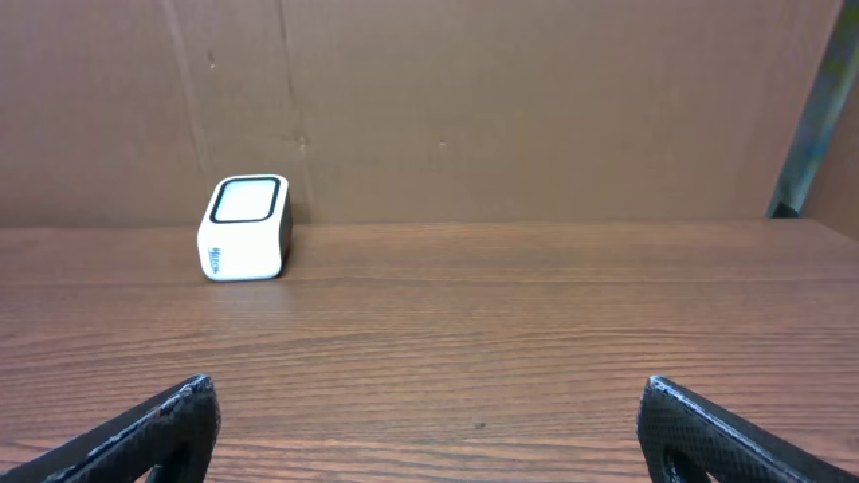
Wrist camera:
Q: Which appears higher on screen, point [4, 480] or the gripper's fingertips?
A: The gripper's fingertips are higher in the shot.
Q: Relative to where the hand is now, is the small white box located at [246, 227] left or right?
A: Left, that's it.
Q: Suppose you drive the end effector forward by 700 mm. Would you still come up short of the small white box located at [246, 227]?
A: no
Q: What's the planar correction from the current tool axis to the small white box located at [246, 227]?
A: It's 203 mm left and 117 mm down in the gripper's frame.
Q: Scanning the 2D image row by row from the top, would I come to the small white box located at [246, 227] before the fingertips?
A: Yes.
